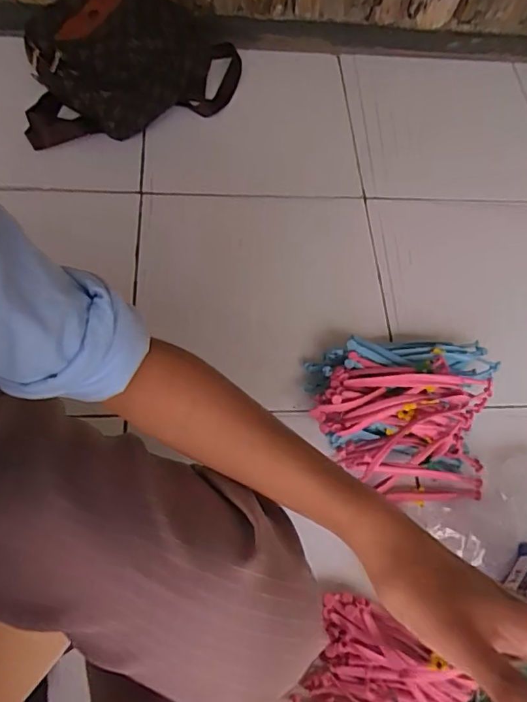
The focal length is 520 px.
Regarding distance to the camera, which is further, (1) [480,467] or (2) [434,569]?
(1) [480,467]

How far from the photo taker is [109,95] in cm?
81.6

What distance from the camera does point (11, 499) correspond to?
366 mm

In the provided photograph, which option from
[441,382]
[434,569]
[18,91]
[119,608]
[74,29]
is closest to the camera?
[434,569]

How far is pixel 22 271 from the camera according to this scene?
0.263 m

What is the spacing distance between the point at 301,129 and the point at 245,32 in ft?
0.765

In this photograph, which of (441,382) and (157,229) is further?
(157,229)

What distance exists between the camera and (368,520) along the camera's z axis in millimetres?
272

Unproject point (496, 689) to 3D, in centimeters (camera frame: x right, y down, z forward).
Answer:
(9.0, 13.1, 20.9)

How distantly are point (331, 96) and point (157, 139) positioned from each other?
1.157ft

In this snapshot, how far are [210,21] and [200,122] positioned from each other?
207 mm

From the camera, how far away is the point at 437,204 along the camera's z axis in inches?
36.03

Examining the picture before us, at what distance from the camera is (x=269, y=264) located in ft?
2.802

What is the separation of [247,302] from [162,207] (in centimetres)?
21.3

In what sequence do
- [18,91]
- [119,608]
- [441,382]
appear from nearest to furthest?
[119,608]
[441,382]
[18,91]

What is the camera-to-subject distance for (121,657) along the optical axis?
11.38 inches

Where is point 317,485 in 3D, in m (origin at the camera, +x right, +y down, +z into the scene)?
(0.029, 0.072, 0.285)

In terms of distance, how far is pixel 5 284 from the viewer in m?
0.255

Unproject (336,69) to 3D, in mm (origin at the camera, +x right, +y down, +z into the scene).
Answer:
(147, -566, 1015)

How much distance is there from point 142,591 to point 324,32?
41.75 inches

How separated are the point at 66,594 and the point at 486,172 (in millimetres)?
933

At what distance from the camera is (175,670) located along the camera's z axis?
27.1 cm

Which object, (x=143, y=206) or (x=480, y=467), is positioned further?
(x=143, y=206)
